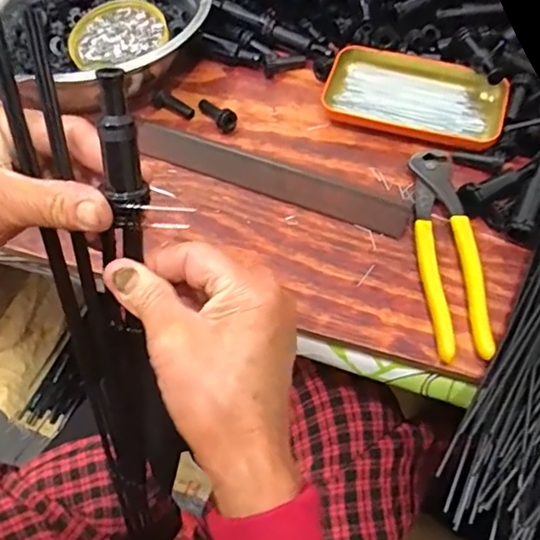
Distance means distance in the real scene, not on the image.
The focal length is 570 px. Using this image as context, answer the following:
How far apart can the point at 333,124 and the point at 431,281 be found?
16.6cm

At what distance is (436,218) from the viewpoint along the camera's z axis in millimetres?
428

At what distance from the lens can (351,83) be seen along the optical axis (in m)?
0.500

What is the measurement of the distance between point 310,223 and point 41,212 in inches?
8.47

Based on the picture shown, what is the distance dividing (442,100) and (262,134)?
0.159 meters

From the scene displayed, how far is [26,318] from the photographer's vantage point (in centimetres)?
118.6

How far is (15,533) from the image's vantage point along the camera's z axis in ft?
1.508

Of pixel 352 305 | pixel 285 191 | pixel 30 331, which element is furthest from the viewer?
pixel 30 331

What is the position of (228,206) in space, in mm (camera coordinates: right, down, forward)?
(-33, -51, 447)

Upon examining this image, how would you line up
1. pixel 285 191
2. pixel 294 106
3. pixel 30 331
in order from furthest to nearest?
1. pixel 30 331
2. pixel 294 106
3. pixel 285 191

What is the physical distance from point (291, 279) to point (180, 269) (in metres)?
0.137

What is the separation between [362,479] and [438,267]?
0.174 m

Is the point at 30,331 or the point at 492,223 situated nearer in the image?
the point at 492,223

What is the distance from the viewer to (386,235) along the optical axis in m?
0.427

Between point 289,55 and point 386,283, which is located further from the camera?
point 289,55

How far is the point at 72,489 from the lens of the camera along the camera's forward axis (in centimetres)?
50.7

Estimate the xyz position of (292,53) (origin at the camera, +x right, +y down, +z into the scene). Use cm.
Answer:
(2.0, -19.6, 51.2)

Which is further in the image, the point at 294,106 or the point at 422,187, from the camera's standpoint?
the point at 294,106

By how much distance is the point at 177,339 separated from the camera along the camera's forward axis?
261 mm

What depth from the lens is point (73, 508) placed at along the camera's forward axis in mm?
493

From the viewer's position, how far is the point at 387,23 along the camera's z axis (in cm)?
48.8

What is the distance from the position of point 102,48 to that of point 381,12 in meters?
0.248

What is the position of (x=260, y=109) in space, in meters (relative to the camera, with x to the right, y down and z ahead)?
(-0.008, -0.141, 0.497)
